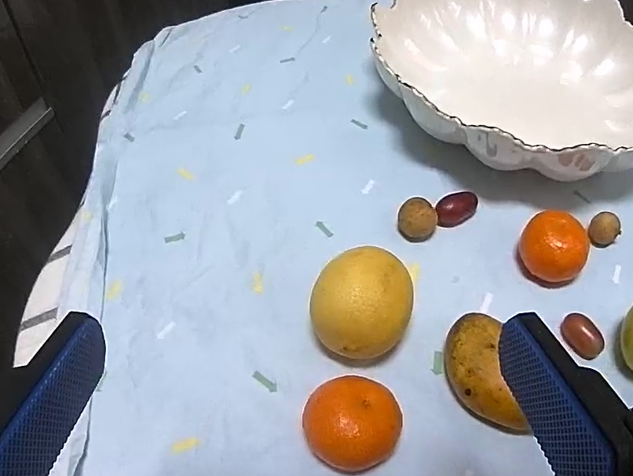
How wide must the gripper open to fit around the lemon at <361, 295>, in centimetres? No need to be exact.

About 5 centimetres

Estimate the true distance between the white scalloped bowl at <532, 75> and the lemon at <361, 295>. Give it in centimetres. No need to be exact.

About 31 centimetres

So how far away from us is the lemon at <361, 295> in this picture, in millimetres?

About 226 millimetres

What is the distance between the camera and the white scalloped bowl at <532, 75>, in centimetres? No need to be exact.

About 42 centimetres

